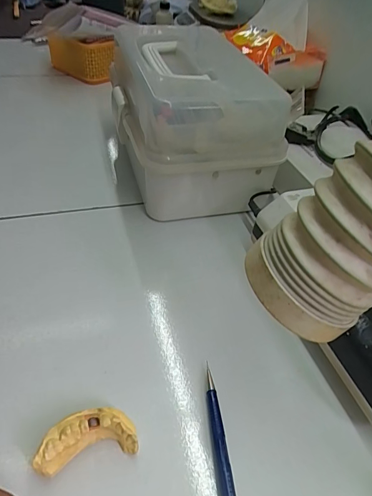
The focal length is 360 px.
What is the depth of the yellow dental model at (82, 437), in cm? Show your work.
Edges: (32, 460), (137, 433)
Actual size ≈ 6.5 cm
Apparent size = √((137 − 32)² + (460 − 433)²) = 108 px
Depth = focal length × actual size / apparent size = 360 × 6.5 / 108 = 21.7 cm
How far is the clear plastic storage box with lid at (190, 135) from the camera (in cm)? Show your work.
Edges: (200, 26), (200, 216)
Actual size ≈ 23.6 cm
Apparent size = 216 − 26 = 190 px
Depth = focal length × actual size / apparent size = 360 × 23.6 / 190 = 44.7 cm
